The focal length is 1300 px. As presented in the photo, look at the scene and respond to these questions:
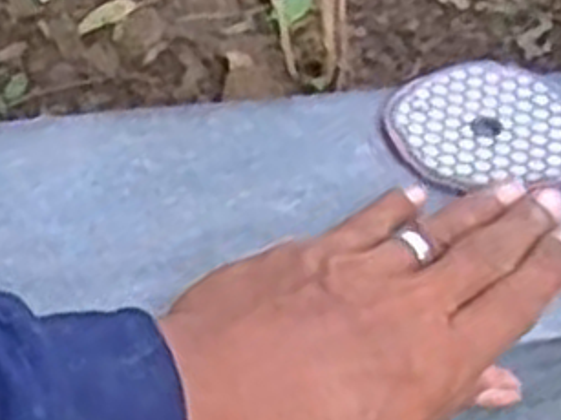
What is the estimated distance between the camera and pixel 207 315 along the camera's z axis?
17.04 inches

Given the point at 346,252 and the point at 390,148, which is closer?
the point at 346,252

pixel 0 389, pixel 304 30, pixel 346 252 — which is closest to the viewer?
pixel 0 389

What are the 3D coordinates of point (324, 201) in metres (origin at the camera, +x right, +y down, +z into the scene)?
(0.018, -0.003, 0.526)

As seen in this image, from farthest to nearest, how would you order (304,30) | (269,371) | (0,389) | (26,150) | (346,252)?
(304,30) > (26,150) > (346,252) > (269,371) > (0,389)

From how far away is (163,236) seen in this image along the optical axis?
20.03 inches

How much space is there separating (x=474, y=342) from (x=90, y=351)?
136 mm

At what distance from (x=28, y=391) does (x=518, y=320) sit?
185 mm

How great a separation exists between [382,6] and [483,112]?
247mm

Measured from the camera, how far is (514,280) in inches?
18.49

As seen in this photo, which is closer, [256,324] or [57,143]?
[256,324]

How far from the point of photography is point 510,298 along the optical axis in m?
0.465

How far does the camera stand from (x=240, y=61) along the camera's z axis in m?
0.712

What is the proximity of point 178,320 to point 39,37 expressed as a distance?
0.363 meters

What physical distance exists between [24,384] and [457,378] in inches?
6.05

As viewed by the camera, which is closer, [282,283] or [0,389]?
[0,389]

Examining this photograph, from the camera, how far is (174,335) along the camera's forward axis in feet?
1.390

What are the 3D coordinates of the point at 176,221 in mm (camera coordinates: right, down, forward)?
(-41, 5, 514)

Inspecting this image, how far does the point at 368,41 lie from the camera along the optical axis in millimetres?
767

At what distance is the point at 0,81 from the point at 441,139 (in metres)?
0.298

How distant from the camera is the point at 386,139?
55.4 cm

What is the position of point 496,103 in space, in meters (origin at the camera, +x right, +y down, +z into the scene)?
(0.093, -0.046, 0.563)

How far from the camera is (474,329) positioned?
1.485 ft
